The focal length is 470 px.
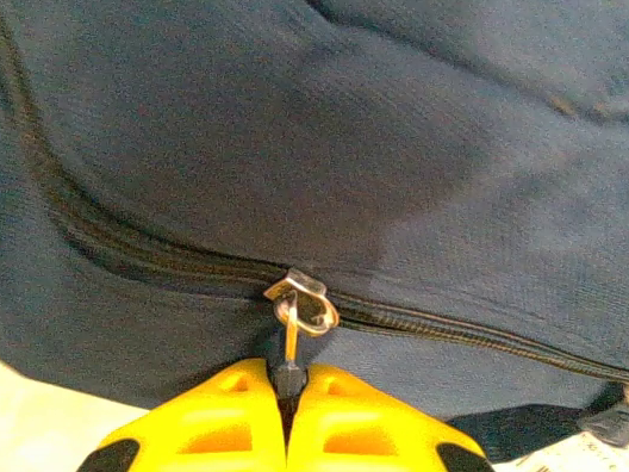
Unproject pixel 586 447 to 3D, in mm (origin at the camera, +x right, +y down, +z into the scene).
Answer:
(126, 98, 228)

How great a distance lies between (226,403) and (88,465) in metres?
0.022

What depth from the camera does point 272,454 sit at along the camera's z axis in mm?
62

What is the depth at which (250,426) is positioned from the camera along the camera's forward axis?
7.0 centimetres

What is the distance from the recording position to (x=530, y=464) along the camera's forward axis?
8.89 inches

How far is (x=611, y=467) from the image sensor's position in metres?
0.224

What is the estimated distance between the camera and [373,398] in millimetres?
78

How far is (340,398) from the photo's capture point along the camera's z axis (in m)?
0.078

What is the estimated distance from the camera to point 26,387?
246mm

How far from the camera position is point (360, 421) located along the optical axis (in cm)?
7.3

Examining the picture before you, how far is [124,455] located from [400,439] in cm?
3.8

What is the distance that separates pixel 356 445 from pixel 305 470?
0.018m

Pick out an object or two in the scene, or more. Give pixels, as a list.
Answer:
- slider (300, 292)

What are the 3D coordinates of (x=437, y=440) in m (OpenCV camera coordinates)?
(0.017, 0.028, 0.067)
